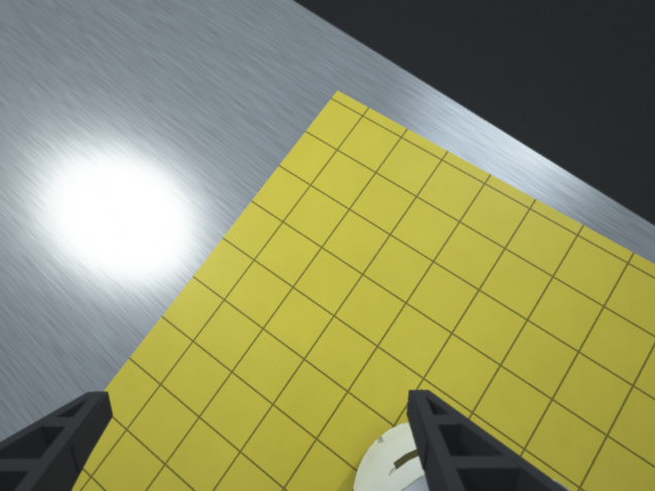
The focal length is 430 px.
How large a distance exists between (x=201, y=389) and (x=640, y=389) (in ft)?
0.74

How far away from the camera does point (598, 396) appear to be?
0.715 feet

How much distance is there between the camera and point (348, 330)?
0.767ft

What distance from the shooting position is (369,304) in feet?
0.78

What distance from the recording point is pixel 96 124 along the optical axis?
0.928ft

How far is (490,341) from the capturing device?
8.99 inches

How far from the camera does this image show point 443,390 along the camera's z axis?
223 millimetres

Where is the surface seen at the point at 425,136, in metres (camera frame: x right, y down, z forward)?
(0.060, -0.067, 0.265)

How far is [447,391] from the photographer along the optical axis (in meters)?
0.22

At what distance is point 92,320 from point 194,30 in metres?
0.21

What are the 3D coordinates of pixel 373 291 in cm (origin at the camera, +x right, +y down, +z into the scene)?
(2.5, 2.6, 23.9)

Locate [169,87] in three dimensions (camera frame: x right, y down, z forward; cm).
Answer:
(-10.8, -10.8, 28.8)

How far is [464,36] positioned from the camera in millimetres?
1244

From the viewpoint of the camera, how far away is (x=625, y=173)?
1099 millimetres

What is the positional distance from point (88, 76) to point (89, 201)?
9.6 cm

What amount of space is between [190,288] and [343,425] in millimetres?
113
